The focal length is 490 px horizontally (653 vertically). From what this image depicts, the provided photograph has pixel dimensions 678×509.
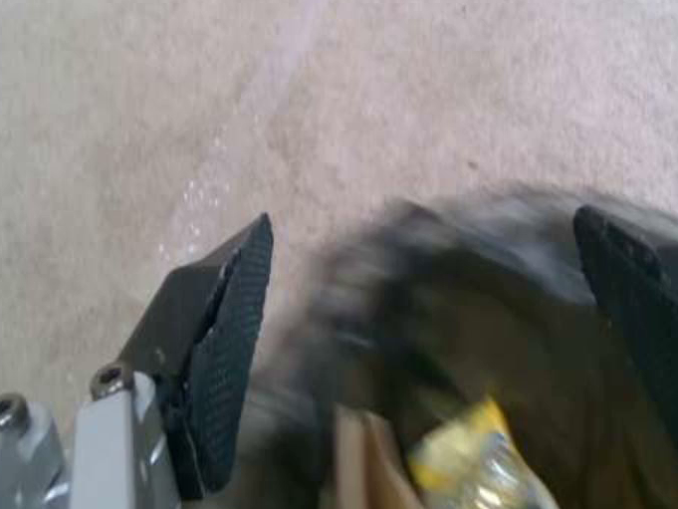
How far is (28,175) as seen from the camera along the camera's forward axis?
0.52 metres

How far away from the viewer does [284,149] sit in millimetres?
509

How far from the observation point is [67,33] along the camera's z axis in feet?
1.98

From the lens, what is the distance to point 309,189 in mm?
486

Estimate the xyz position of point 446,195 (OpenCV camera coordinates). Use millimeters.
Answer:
(108, -44, 479)

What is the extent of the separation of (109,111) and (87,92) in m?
0.04

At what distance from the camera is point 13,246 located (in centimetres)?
48.9

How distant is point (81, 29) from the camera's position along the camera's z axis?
605 millimetres

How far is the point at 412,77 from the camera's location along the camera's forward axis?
0.55 metres

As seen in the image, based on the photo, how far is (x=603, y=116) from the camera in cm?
52.0

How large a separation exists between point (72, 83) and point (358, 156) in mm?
336

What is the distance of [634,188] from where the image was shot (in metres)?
0.47

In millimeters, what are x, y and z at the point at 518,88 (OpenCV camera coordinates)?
(208, -145, 542)

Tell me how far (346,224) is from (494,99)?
0.21 m

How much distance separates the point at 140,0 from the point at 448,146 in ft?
1.36

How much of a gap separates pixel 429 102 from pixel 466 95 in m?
0.04

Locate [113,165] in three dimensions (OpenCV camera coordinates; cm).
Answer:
(-22.9, -6.9, 51.7)

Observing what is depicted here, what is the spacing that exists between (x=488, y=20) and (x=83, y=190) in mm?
486
